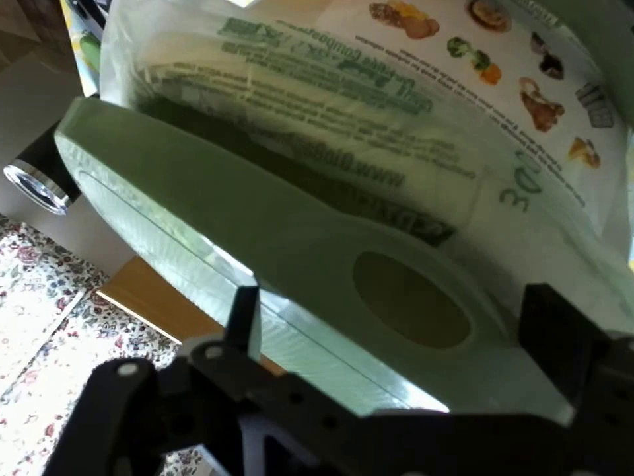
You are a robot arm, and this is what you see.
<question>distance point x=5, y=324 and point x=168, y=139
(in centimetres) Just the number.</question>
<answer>149.2</answer>
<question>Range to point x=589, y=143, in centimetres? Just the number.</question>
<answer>20.9</answer>
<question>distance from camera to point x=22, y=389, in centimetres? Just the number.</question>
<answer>133.1</answer>
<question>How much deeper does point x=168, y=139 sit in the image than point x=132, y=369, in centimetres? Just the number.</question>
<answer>6.2</answer>
